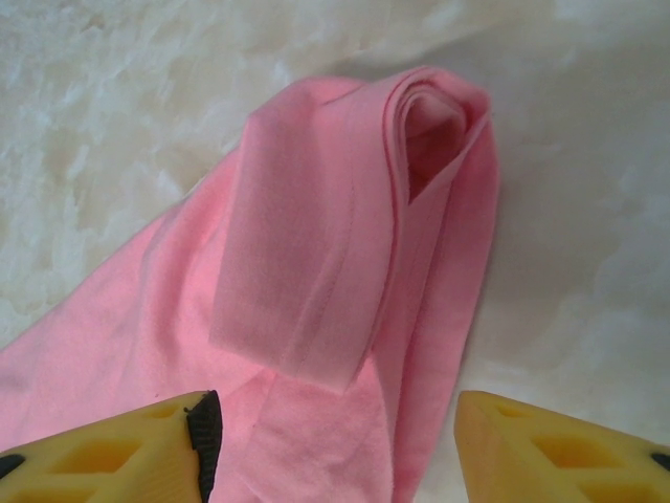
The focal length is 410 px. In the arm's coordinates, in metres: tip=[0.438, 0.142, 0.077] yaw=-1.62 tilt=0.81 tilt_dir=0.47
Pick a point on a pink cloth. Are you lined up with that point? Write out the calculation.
Pink cloth: pixel (306, 288)
Going straight down, the gripper lands at: (406, 393)
Offset right in the picture ≈ -0.024 m
Offset up in the picture ≈ 0.033 m
Picture right, in the arm's axes = (cos(yaw), sin(yaw)) = (cos(-1.62), sin(-1.62)) = (-0.049, -0.999)
Picture up, in the arm's axes = (-sin(yaw), cos(yaw)) = (0.999, -0.049)
Move = offset right * picture right + offset up * picture up = -0.024 * (-0.049, -0.999) + 0.033 * (0.999, -0.049) = (0.034, 0.022) m
New position = tip + move = (0.438, 0.142) + (0.034, 0.022) = (0.472, 0.164) m
Distance to move = sqrt(0.034^2 + 0.022^2) = 0.040 m
Lined up (within 0.02 m)? 0.040 >= 0.02, so no
